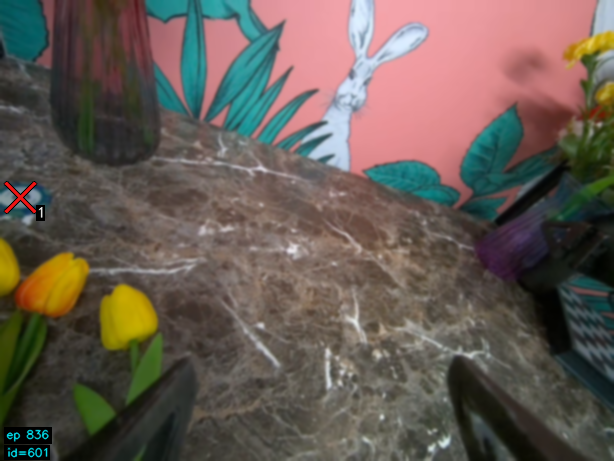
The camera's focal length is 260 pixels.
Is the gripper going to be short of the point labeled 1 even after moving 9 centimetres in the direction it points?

yes

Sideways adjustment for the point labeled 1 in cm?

Probably 28.2 centimetres to the left.

